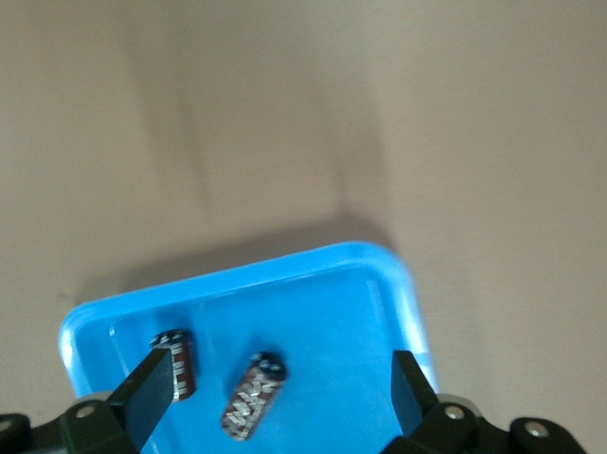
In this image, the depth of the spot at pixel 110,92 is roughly 10.7 inches.
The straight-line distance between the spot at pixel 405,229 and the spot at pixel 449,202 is 1.4 inches.
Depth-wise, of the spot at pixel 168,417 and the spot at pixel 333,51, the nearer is the spot at pixel 333,51.
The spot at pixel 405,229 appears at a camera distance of 10.1 inches.
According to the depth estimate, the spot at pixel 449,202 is 9.8 inches from the camera.
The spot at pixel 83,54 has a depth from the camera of 10.6 inches.
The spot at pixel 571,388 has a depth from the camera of 10.2 inches.
